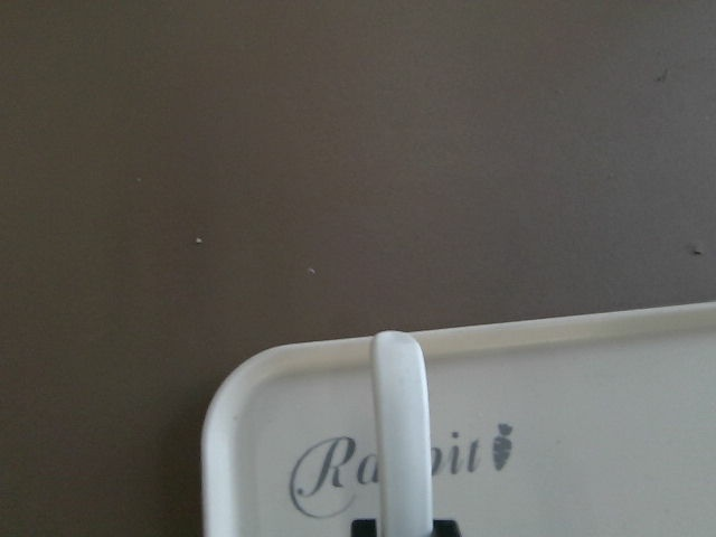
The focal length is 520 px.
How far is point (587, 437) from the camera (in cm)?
20.2
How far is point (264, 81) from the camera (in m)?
0.26
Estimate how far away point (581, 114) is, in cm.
25.6
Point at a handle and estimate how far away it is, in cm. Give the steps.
Pixel: (396, 352)
Endpoints: (377, 435), (428, 433)
Size in pixels = sqrt((428 - 377)^2 + (435 - 433)^2) = 51 px
Real size ≈ 1.5 cm
Distance = focal length * real size / size in pixels = 520 * 1.5 / 51 = 15.3 cm
